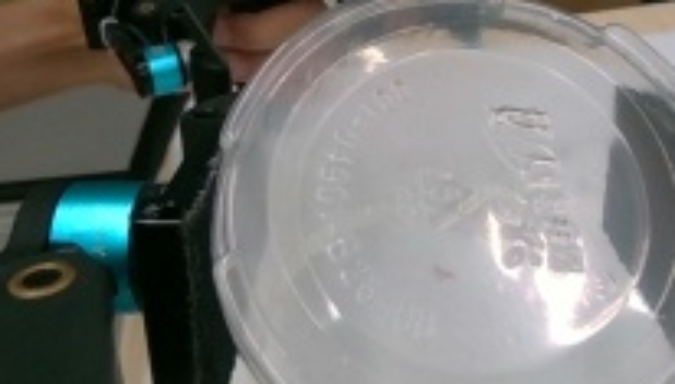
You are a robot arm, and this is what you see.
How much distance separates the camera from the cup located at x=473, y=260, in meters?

0.084

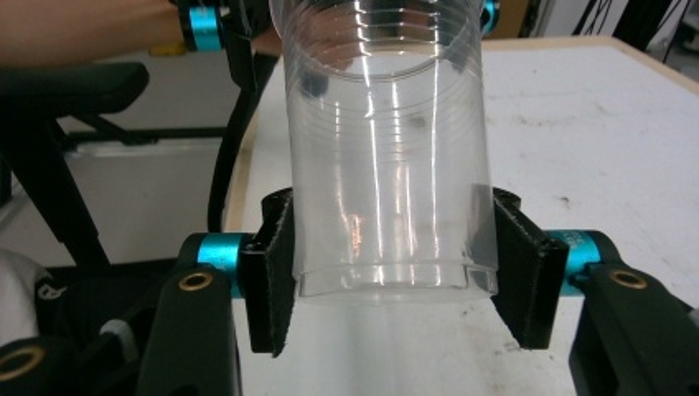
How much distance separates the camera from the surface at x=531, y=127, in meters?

0.366

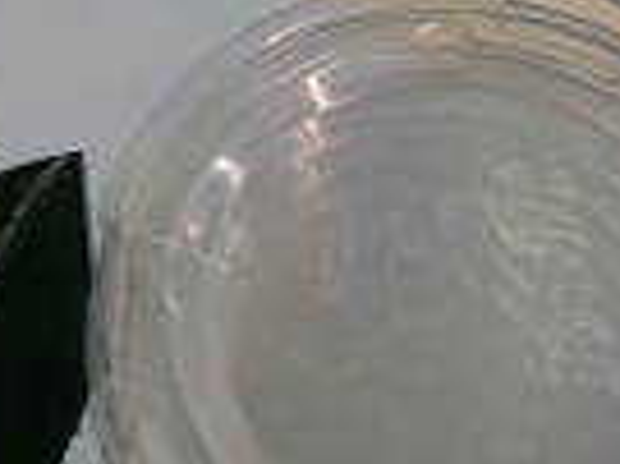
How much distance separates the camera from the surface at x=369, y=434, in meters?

0.092

